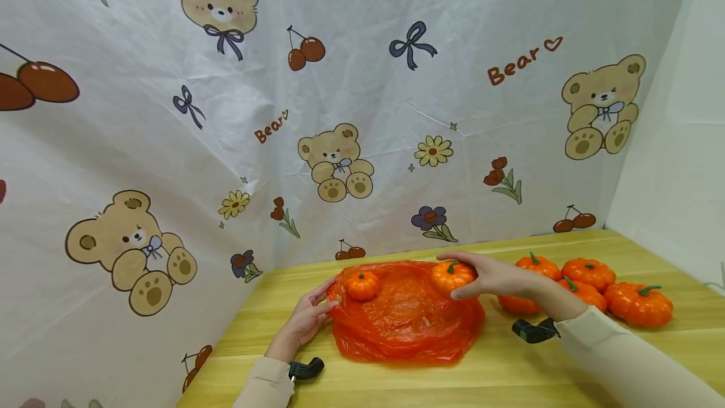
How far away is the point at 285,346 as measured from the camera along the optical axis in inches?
19.85

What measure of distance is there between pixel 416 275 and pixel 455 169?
0.319 metres

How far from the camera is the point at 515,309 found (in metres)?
0.503

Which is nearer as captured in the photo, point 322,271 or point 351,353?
point 351,353

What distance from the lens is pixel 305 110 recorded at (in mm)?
646

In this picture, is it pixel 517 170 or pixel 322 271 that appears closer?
pixel 517 170

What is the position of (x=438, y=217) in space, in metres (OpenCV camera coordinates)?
(0.217, 0.040, 0.728)

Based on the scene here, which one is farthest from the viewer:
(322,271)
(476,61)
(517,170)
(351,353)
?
(322,271)

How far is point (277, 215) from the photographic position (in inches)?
32.54

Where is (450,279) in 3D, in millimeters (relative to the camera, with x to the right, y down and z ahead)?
(159, 147, 465)

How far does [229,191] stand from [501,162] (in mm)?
667

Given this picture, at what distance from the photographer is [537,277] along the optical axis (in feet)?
1.266

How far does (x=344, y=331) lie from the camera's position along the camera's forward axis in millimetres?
520

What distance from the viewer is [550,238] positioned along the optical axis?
2.276 feet

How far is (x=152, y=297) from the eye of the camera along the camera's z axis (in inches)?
18.15

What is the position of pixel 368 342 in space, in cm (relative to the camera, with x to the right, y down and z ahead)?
(1.7, 28.8, 49.6)

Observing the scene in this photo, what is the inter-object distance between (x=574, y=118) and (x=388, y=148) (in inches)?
16.38

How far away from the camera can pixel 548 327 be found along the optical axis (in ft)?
1.239

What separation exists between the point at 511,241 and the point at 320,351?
0.570m

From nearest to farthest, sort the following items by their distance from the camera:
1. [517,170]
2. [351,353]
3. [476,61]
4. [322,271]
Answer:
[351,353]
[476,61]
[517,170]
[322,271]

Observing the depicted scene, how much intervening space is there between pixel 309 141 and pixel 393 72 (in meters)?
0.265

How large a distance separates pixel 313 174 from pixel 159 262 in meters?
0.391
